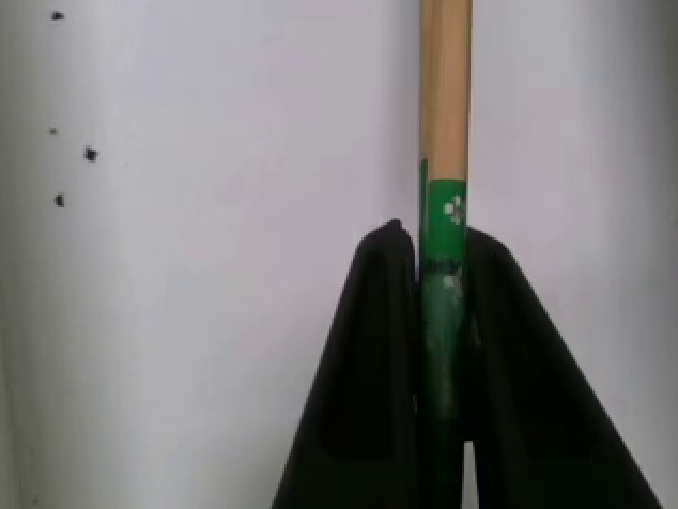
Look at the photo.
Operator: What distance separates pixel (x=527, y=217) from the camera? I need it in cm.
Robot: 21.2
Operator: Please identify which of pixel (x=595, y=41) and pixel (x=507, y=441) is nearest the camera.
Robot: pixel (x=507, y=441)
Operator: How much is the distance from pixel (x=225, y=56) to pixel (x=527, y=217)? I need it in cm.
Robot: 10.3
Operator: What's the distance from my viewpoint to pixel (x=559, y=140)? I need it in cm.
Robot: 21.6
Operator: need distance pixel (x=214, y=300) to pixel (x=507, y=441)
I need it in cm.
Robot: 13.5
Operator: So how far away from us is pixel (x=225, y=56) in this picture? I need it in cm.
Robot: 21.0
